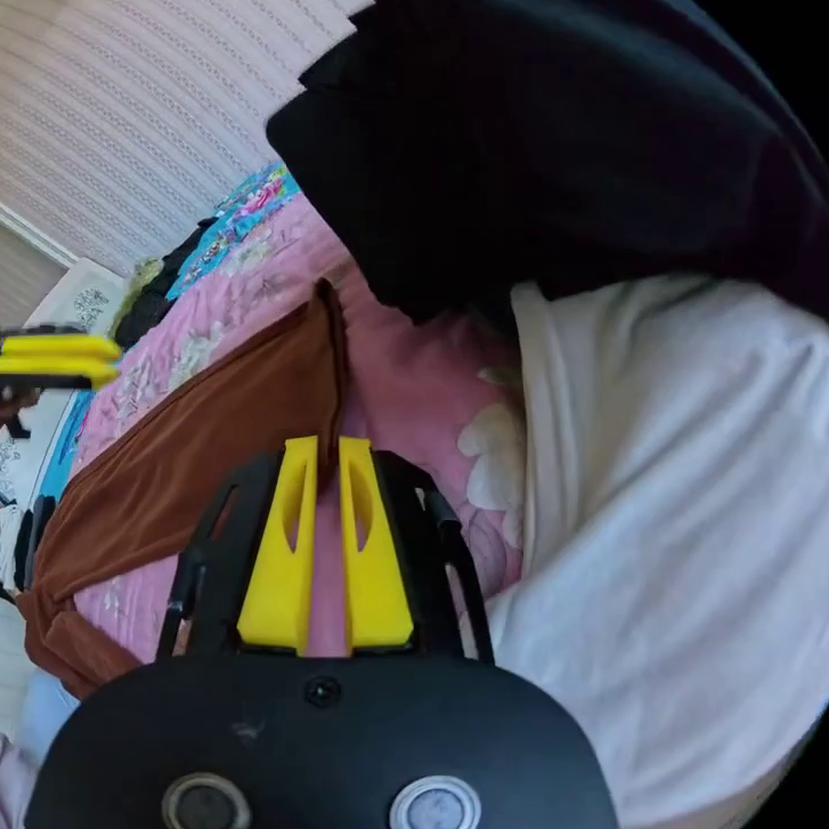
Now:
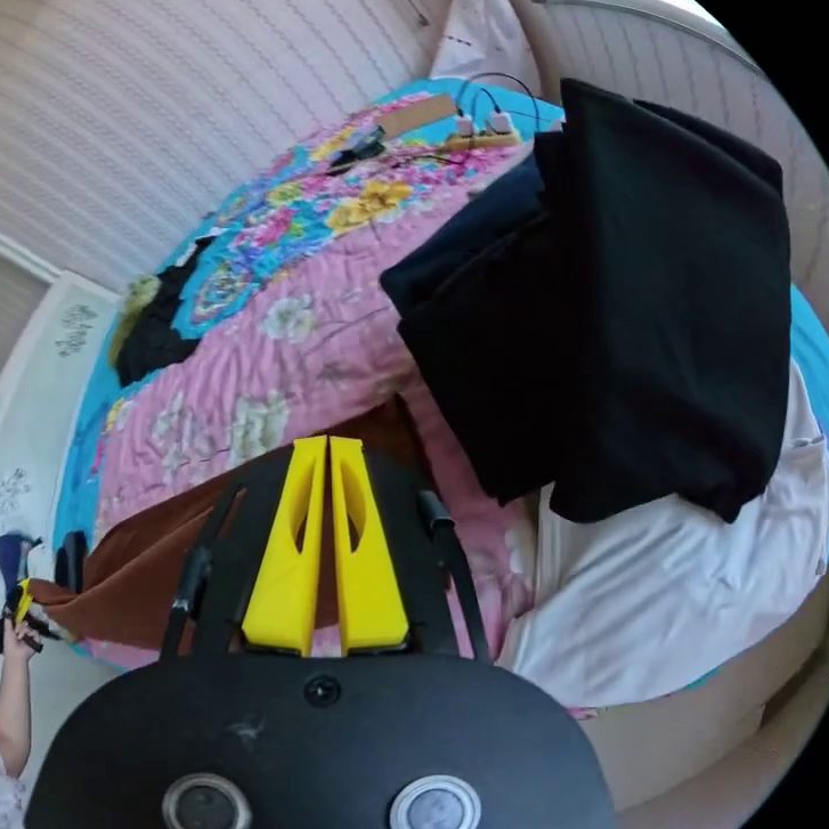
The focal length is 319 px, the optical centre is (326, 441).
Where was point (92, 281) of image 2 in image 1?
[107, 268]
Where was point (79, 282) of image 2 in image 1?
[94, 268]
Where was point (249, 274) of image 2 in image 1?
[232, 236]
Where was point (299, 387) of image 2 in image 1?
[238, 311]
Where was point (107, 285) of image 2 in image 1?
[120, 273]
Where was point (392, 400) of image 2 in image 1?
[316, 288]
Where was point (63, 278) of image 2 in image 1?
[79, 264]
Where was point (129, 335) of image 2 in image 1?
[129, 311]
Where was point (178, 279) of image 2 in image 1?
[178, 258]
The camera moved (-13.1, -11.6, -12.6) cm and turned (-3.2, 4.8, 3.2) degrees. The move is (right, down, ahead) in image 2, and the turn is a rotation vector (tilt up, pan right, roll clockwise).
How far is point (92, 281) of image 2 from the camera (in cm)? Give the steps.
In image 1: (107, 268)
Lens distortion: too large to triangulate
Depth ≈ 158.9 cm
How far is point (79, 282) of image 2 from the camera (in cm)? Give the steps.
In image 1: (94, 268)
Lens distortion: too large to triangulate
Depth ≈ 151.0 cm
